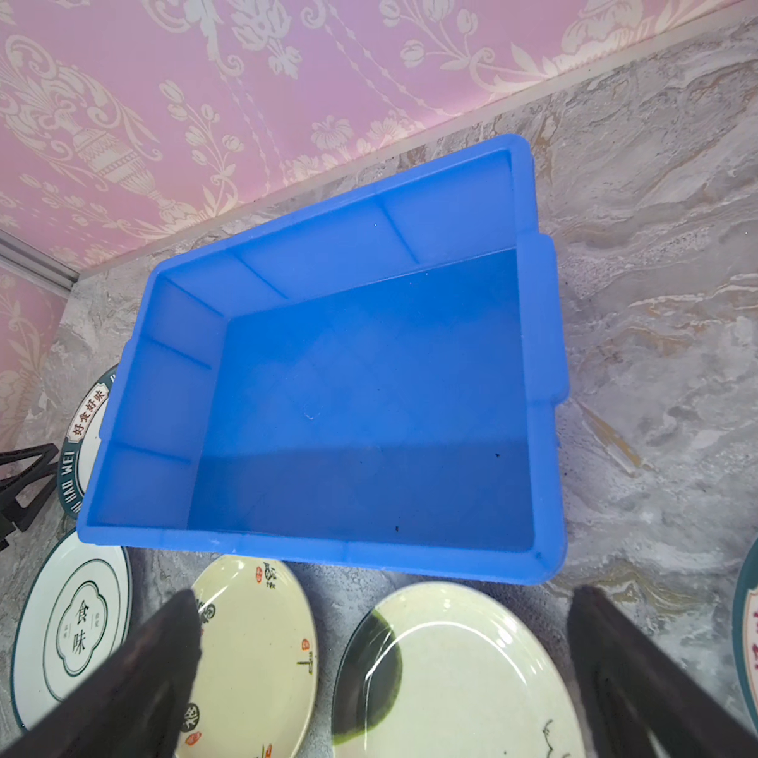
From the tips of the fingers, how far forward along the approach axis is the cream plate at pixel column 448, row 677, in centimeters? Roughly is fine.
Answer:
10cm or so.
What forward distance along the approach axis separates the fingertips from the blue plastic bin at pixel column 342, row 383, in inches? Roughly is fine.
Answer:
Something like 11in.
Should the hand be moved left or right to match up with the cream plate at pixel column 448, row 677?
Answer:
The cream plate at pixel column 448, row 677? right.
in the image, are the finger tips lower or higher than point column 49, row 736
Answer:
In the image, the finger tips appear higher than point column 49, row 736.
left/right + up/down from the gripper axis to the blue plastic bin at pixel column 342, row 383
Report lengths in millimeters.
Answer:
It's 30mm left and 93mm down in the gripper's frame.
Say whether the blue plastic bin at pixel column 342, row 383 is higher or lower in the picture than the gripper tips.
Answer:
In the picture, the blue plastic bin at pixel column 342, row 383 appears higher than the gripper tips.
